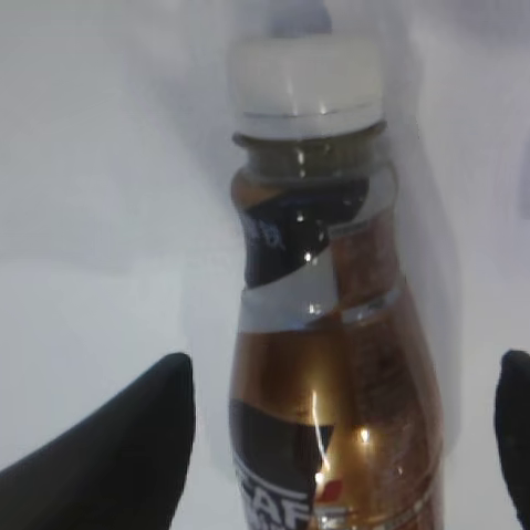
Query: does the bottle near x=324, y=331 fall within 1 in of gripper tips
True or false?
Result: True.
